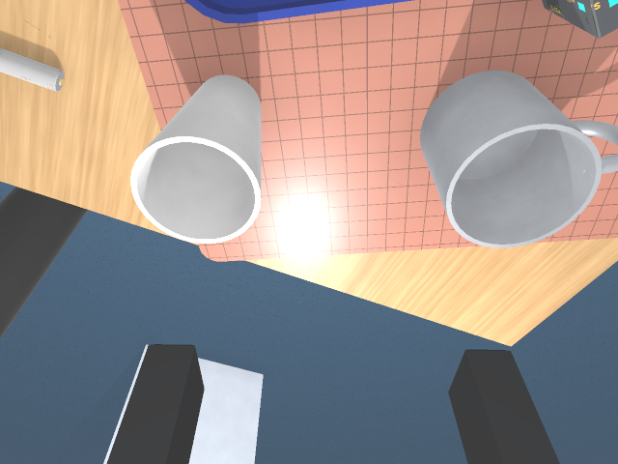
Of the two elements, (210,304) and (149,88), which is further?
(210,304)

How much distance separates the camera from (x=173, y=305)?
1518 millimetres

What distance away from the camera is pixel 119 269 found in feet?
4.612

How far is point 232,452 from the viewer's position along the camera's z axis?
59.08 inches

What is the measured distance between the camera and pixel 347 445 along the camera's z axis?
7.137ft

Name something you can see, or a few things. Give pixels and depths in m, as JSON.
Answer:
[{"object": "cup", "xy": [202, 174], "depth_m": 0.278}, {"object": "mug", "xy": [515, 169], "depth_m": 0.324}, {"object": "battery", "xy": [31, 71], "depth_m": 0.279}]

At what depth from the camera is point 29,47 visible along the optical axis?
11.13 inches

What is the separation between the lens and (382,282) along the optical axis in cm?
41.9

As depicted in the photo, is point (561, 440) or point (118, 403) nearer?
point (118, 403)

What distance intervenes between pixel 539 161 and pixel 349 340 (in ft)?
4.619

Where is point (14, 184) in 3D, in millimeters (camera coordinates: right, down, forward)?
(-238, -39, 350)

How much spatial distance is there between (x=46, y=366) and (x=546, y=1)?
6.710ft

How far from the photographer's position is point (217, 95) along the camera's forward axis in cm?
25.5

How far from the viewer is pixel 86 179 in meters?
0.347

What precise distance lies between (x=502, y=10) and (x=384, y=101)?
8.8 cm

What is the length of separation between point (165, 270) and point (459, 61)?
4.194 feet

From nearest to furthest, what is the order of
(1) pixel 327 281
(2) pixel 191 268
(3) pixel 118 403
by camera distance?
(1) pixel 327 281 < (2) pixel 191 268 < (3) pixel 118 403

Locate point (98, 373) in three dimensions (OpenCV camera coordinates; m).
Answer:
(-0.872, 0.585, 1.787)
